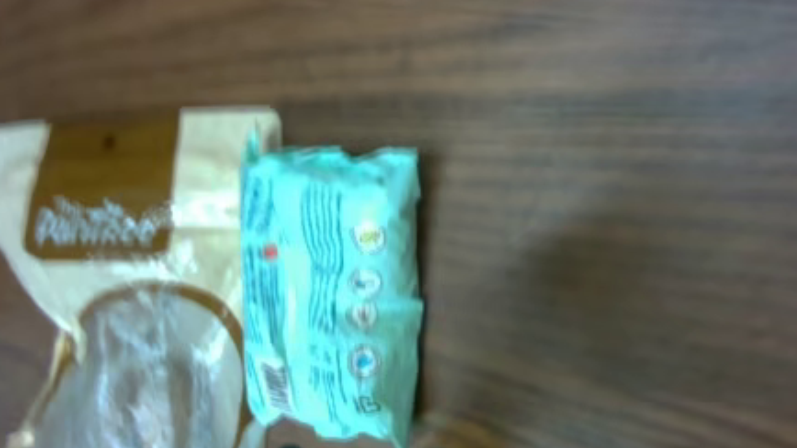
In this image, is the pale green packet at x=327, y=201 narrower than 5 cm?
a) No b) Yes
a
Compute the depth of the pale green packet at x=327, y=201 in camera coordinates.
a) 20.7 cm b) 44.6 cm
a
